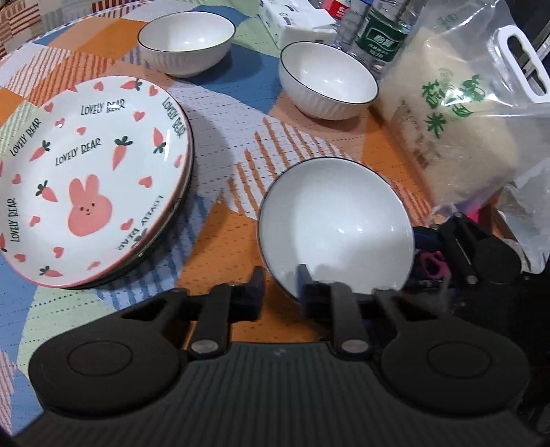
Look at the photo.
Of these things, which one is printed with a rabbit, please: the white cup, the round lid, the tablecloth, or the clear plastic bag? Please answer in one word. Lid
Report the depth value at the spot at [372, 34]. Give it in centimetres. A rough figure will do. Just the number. 27
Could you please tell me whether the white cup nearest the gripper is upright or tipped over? Tipped over
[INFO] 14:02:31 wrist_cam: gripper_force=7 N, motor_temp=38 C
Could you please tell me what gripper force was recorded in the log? The recorded gripper force was 7 N.
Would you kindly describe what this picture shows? A black gripper is at a tipped white cup on a colourful patterned tablecloth, with two more white bowls or cups, a round lid decorated with a pink rabbit, a clear plastic bag and some jars nearby.
